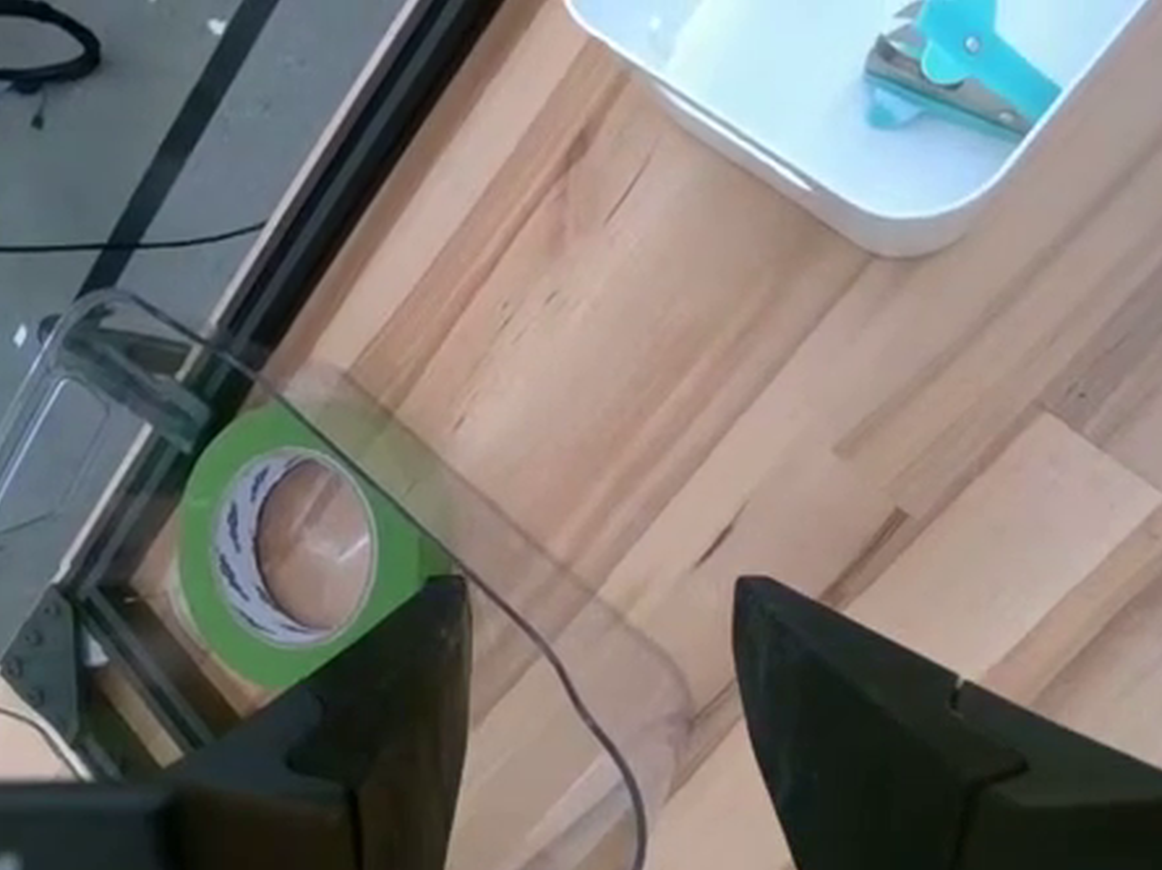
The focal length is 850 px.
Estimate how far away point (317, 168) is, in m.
0.350
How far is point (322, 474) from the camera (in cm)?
36.6
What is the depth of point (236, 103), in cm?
147.3
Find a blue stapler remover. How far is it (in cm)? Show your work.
Location: (951, 74)
Edges: (869, 54), (1040, 71)
Size in the image = sqrt((1040 - 869)^2 + (71 - 54)^2) = 172 px
Physical size ≈ 4.8 cm
Depth = focal length * physical size / size in the image = 850 * 4.8 / 172 = 23.7 cm
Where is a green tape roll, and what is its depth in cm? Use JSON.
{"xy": [272, 649], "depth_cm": 34.5}
